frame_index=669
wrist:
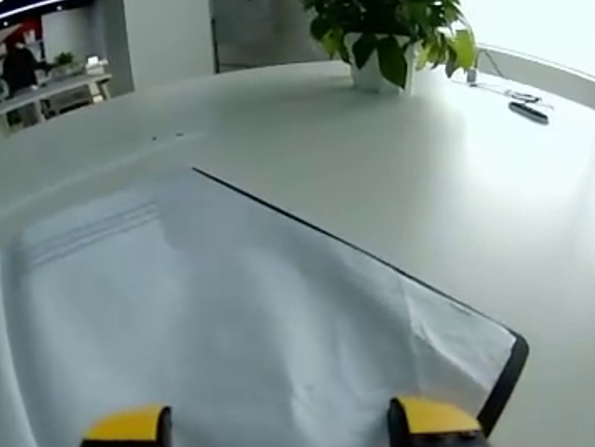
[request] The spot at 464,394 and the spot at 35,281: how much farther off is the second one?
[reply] Around 0.055 meters, I think.
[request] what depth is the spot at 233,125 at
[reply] Around 0.474 meters.
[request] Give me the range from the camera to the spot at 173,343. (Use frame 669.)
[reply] Estimated at 0.142 meters.
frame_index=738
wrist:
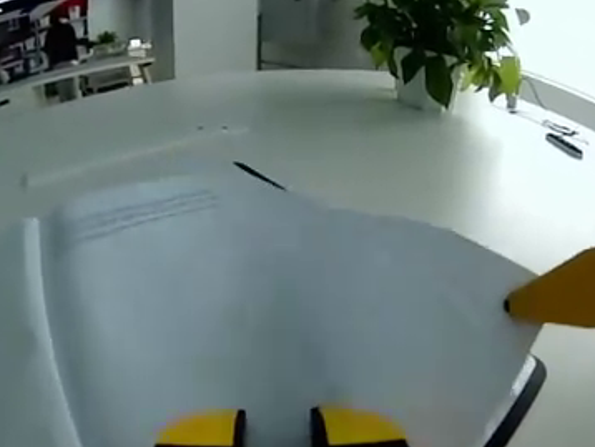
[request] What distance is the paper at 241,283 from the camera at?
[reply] Looks like 0.182 meters.
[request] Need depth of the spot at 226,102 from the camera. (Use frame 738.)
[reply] Depth: 0.614 meters.
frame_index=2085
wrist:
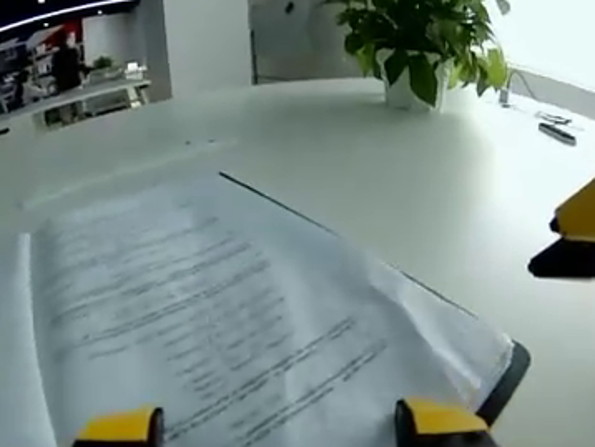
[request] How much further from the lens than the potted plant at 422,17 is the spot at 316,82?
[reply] About 0.594 meters further away.
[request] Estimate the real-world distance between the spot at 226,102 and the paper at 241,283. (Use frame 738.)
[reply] It's about 0.513 meters.
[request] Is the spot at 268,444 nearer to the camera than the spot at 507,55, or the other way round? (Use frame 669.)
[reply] It's the spot at 268,444.
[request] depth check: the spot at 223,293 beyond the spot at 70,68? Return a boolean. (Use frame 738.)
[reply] False
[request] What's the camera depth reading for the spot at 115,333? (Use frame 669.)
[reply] I'd say 0.144 meters.
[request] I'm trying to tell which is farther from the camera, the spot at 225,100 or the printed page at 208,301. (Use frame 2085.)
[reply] I'd go with the spot at 225,100.
